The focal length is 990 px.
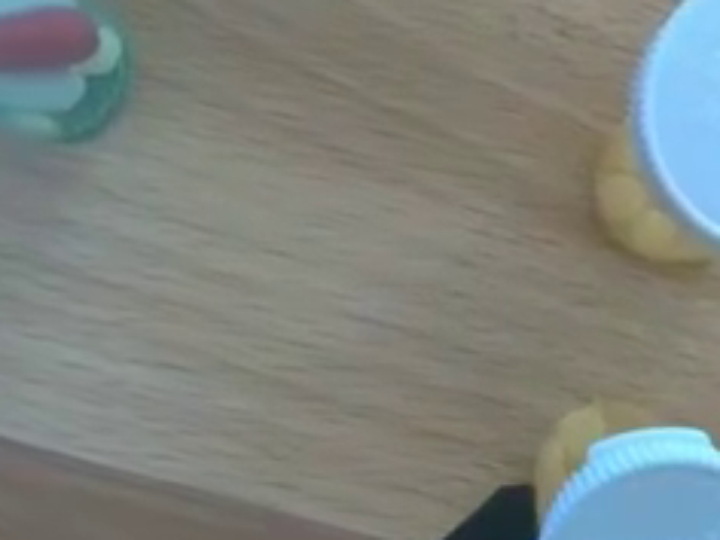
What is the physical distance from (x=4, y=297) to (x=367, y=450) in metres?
0.056

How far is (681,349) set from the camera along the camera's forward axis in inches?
5.61

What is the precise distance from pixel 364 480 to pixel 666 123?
8.2 cm

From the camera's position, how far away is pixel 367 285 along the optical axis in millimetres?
149

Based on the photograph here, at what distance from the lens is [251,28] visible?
15.1 centimetres

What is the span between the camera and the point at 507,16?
147 mm

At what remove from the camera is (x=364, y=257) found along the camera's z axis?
14.9 centimetres

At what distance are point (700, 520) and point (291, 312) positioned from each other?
0.260ft

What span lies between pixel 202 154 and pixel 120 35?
1.9 centimetres

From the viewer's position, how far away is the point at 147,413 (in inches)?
6.00

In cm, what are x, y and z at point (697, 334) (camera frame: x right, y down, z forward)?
(5.0, 0.9, 14.2)

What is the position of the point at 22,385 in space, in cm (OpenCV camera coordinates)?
(-4.7, 1.7, 15.5)

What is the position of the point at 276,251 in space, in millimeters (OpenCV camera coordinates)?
(-11, -2, 150)

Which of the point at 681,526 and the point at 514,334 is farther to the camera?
the point at 514,334

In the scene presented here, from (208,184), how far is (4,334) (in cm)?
3.6

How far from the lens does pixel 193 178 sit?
15.2 cm

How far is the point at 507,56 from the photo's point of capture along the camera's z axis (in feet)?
0.481

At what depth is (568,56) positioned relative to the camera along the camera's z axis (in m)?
0.146

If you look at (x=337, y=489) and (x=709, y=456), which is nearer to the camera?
(x=709, y=456)

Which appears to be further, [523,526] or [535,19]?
[535,19]

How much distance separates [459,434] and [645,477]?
0.064 metres
